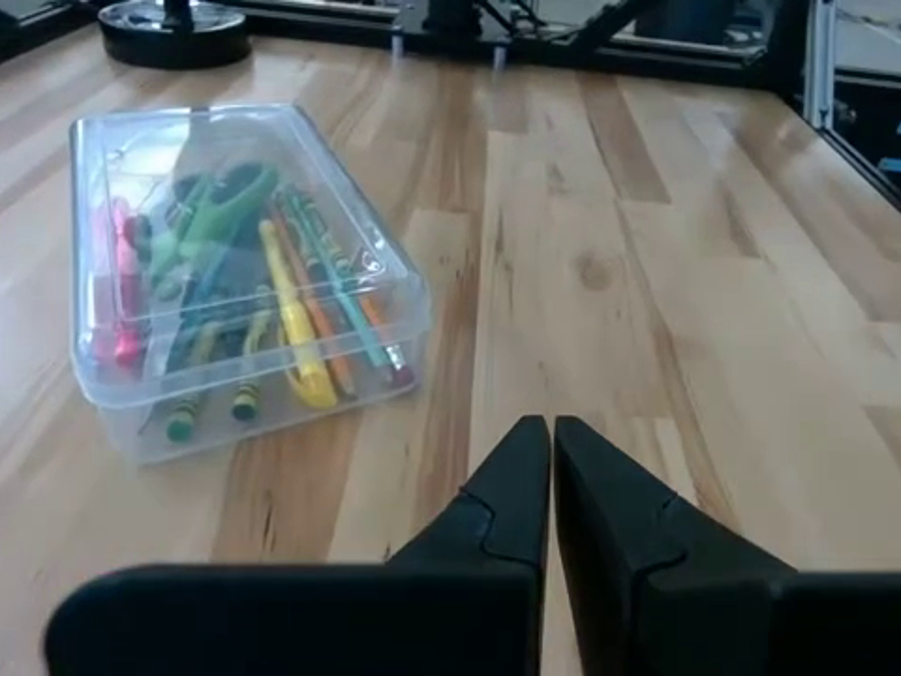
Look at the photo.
How much distance separates the camera from the box seen at x=282, y=335?
8.8 inches.
How big is the sideways gap from the hand to the box seen at x=282, y=335, and which way?
Left 3.6 inches.
